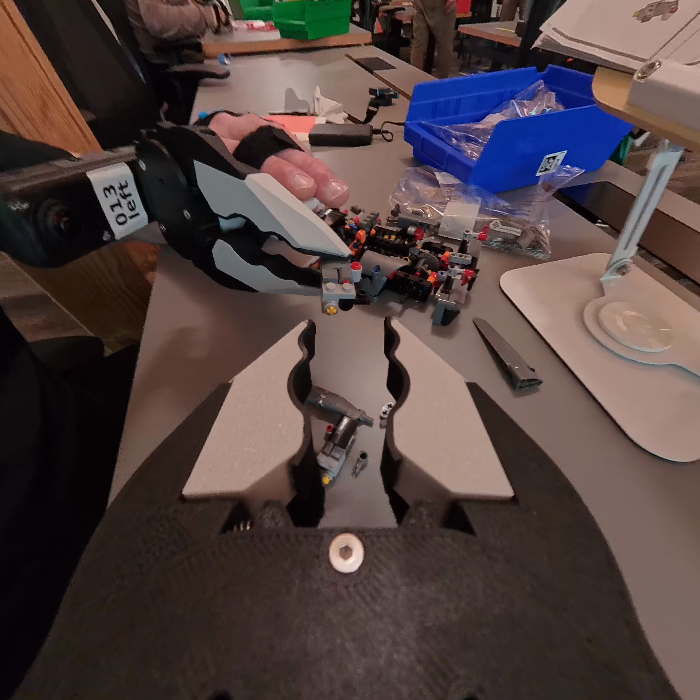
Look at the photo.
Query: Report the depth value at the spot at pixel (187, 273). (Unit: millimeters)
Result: I'd say 360 millimeters.
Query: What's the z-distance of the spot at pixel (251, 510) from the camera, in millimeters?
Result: The spot at pixel (251, 510) sits about 64 millimeters away.
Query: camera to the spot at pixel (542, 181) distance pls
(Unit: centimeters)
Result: It's roughly 38.2 centimeters from the lens.
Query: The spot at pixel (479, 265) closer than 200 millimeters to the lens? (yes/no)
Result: no
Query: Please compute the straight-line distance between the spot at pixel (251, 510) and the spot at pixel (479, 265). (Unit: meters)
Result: roughly 0.370 meters
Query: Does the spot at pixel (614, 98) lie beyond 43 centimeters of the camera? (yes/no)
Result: no
